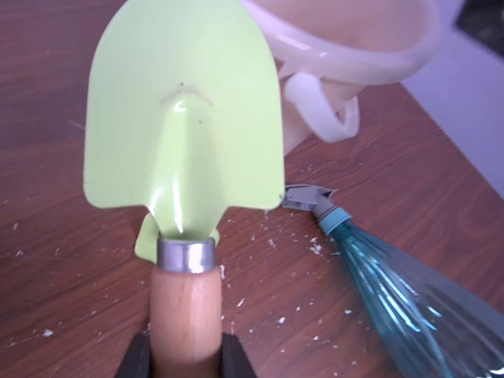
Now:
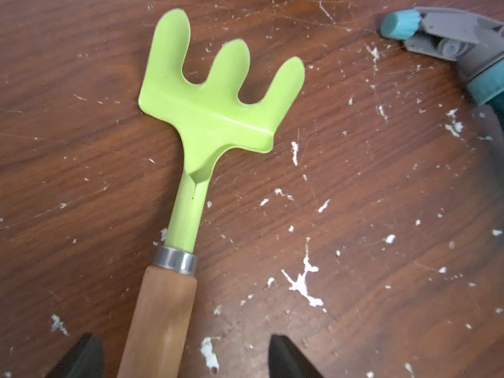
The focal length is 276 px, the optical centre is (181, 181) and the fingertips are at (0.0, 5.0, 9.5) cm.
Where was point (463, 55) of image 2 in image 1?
[312, 209]
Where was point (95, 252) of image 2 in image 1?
[111, 339]
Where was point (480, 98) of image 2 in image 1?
[325, 232]
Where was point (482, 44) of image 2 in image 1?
[319, 204]
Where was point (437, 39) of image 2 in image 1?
[297, 202]
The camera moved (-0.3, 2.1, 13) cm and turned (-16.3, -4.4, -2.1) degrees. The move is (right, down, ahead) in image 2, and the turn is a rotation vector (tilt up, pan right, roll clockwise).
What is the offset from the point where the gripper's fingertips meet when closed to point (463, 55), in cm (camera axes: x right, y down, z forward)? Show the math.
Same point in image 1: (312, 209)
Lens distortion: small
With the camera's turn undone = (312, 209) rotated by (16.3, 4.4, 2.1) degrees = (341, 135)
Parallax in x = 341 − 463 = -122 px
Pixels from centre = 341 − 181 = 160 px
Depth = (focal length × move right − pixels from centre × move ahead) / parallax = (276 × (-0.3) − 160 × 13) / (-122) = (-82.8 − 2080) / (-122) = -2162.8 / (-122) = 17.7 cm
Right of the camera ≈ 18.1 cm
Down from the camera ≈ -7.6 cm
Offset = (right, down, depth) − fingertips = (18.1, -7.6, 17.7) − (0.0, 5.0, 9.5) = (18.1, -12.6, 8.2) cm
Would closing now pinch that exact spot? no
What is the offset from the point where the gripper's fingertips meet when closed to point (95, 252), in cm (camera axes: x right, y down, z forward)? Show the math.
Same point in image 1: (111, 339)
Lens distortion: small
With the camera's turn undone = (111, 339) rotated by (16.3, 4.4, 2.1) degrees = (136, 244)
Parallax in x = 136 − 95 = 41 px
Pixels from centre = 136 − 181 = -45 px
Depth = (focal length × move right − pixels from centre × move ahead) / parallax = (276 × (-0.3) − (-45) × 13) / 41 = (-82.8 − (-585)) / 41 = 502.2 / 41 = 12.2 cm
Right of the camera ≈ -3.8 cm
Down from the camera ≈ 2.9 cm
Offset = (right, down, depth) − fingertips = (-3.8, 2.9, 12.2) − (0.0, 5.0, 9.5) = (-3.8, -2.1, 2.7) cm
Would closing now pinch that exact spot? no
